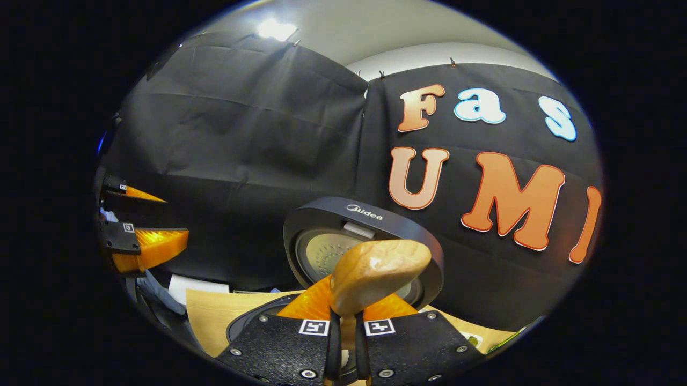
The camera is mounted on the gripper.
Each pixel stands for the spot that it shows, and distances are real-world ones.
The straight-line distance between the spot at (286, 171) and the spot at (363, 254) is 75 centimeters.
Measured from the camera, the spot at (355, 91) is 101 centimeters away.
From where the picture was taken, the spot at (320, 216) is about 17 centimeters away.
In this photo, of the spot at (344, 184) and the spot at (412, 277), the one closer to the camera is the spot at (412, 277).
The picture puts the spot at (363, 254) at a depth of 7 centimeters.
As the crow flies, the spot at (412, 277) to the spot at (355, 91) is 131 centimeters.
